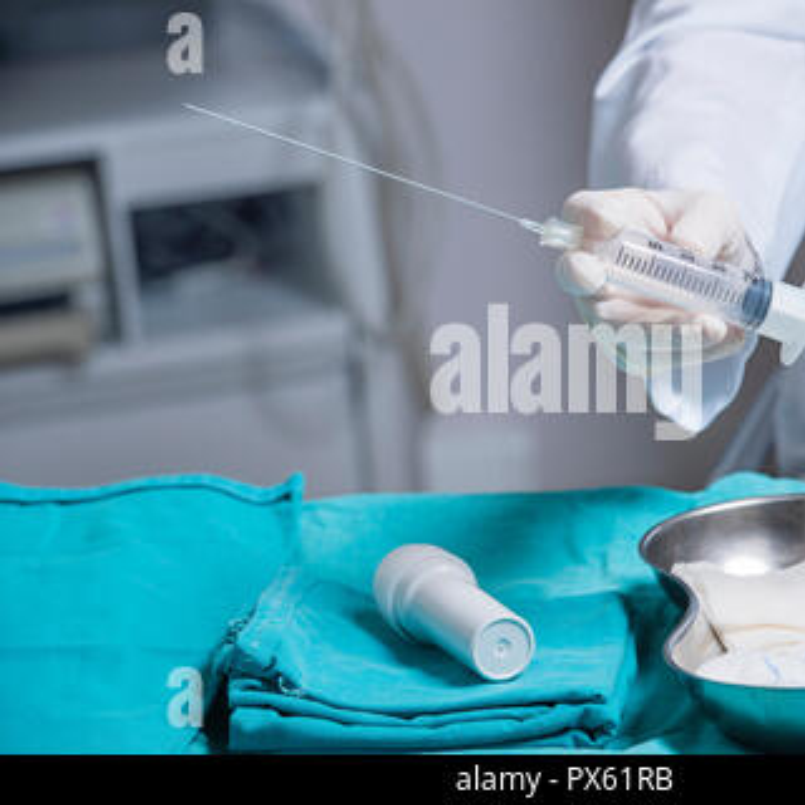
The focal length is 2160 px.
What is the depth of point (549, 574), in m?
1.002
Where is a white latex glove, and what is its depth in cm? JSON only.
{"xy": [667, 225], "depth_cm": 102.0}
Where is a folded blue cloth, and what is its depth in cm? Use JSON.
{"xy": [418, 685], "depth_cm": 87.9}
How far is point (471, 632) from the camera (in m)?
0.876
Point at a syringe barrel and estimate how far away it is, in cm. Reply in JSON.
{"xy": [685, 277], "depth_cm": 93.8}
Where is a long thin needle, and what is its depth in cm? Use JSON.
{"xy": [360, 164], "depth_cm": 89.8}
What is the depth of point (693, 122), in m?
1.144
